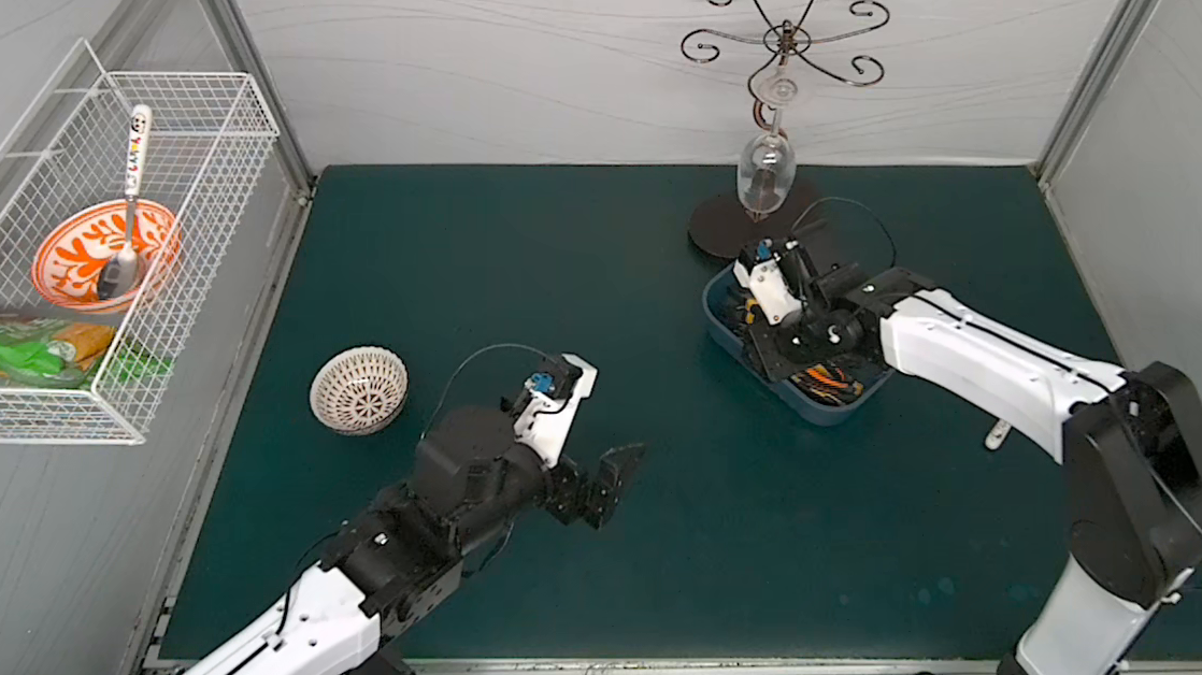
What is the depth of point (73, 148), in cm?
73.3
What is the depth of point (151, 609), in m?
0.873
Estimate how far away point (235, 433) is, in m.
0.960
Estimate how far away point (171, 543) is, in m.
0.920
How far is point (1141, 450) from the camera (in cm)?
54.2
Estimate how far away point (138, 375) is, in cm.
60.5
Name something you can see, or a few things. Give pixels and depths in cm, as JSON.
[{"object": "white perforated bowl", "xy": [355, 390], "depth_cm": 97.4}, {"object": "orange patterned plate", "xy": [68, 259], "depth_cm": 68.4}, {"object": "white handled utensil", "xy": [130, 259], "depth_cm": 68.3}, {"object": "black metal glass stand", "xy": [723, 231], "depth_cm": 115.2}, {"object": "clear wine glass", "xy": [767, 168], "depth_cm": 96.4}, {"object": "green plastic package", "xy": [81, 353], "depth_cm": 57.1}]
